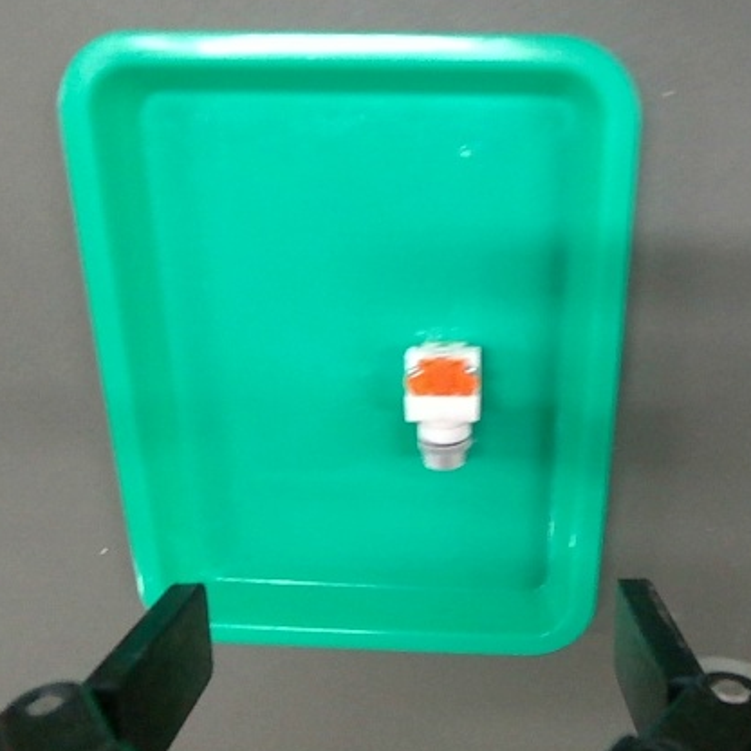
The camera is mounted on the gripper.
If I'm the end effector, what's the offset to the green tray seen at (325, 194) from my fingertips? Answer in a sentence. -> Seen from the gripper's frame, the fingertips reach the green tray by moving 2.3 inches left, 5.1 inches up and 7.9 inches forward.
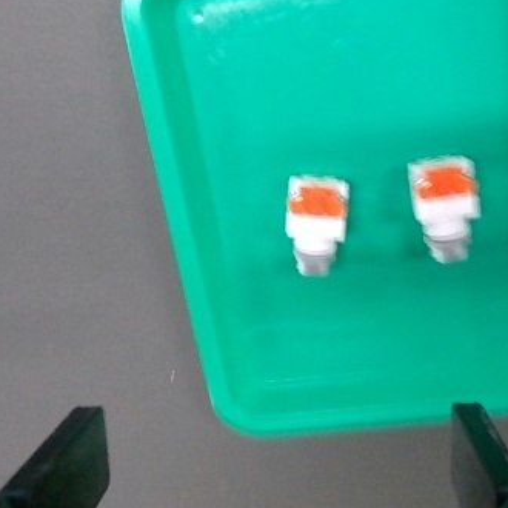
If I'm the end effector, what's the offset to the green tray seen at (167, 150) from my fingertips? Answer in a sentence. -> Seen from the gripper's frame, the fingertips reach the green tray by moving 3.3 inches left, 3.4 inches up and 8.6 inches forward.
